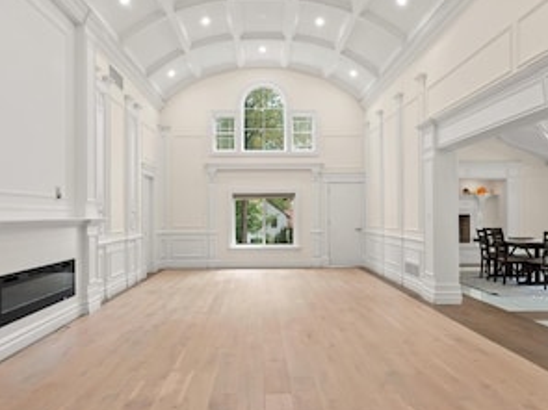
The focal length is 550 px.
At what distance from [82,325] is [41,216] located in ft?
4.77

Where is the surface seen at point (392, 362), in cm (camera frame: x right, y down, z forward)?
(101, 135, 467)

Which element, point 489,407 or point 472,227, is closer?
point 489,407

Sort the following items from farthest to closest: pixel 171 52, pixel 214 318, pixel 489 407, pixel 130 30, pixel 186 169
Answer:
pixel 186 169
pixel 171 52
pixel 130 30
pixel 214 318
pixel 489 407

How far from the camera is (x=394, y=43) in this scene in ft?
30.6

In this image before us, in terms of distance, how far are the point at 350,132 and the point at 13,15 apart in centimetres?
932

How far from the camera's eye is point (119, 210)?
904cm

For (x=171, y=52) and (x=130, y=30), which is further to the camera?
(x=171, y=52)

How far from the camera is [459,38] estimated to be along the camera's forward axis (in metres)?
6.92

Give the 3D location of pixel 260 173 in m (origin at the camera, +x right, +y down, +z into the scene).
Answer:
(-0.33, -0.77, 13.39)

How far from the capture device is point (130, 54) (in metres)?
9.39

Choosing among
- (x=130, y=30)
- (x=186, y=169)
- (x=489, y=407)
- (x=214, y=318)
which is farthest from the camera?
(x=186, y=169)

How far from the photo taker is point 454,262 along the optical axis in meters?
7.77

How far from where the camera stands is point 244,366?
455 cm

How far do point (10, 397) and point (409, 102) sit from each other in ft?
24.8

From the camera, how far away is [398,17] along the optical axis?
8.38m

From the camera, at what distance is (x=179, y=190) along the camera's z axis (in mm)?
13163

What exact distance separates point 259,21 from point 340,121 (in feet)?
12.9

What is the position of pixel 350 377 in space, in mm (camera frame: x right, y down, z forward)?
(588, 1342, 4242)

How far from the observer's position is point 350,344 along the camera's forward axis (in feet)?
17.6

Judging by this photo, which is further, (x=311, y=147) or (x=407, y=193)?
(x=311, y=147)

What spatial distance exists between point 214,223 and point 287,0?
19.0 ft

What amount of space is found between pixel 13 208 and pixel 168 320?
2.37 m
